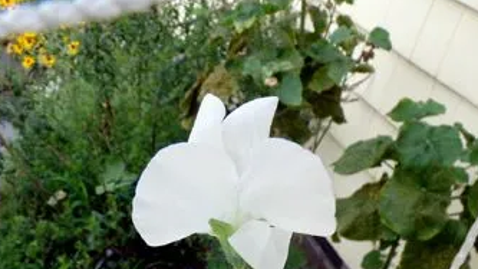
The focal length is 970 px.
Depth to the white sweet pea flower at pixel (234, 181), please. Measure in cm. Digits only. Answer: 19.3
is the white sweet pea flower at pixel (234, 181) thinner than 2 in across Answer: yes
